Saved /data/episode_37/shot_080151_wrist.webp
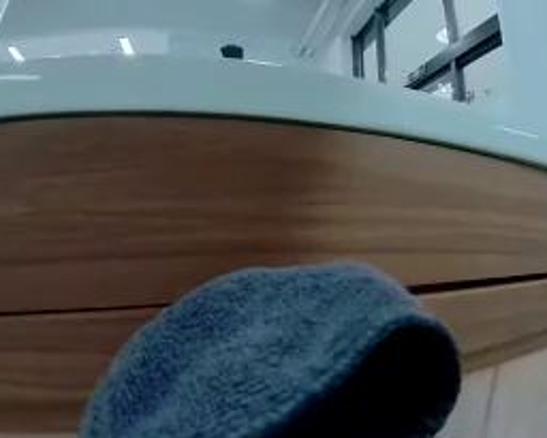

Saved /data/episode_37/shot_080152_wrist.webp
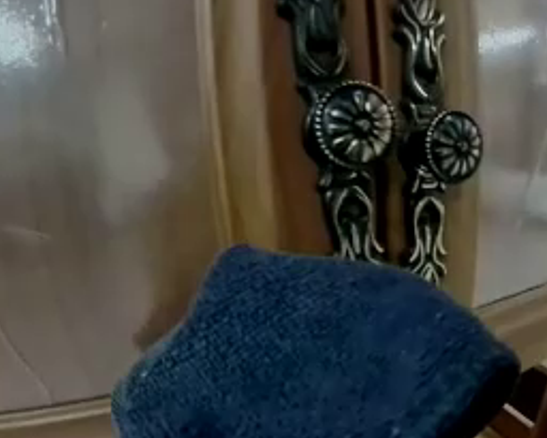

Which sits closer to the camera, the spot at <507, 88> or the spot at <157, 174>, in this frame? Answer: The spot at <157, 174>.
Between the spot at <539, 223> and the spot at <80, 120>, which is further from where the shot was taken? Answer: The spot at <539, 223>.
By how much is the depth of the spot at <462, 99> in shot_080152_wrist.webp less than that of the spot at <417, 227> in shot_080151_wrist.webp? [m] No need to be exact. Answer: 0.03 m.
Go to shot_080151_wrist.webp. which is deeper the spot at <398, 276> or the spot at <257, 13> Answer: The spot at <257, 13>.
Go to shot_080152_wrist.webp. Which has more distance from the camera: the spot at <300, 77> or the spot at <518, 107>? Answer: The spot at <518, 107>.
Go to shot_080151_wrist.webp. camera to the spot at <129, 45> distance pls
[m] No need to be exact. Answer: 5.47 m.
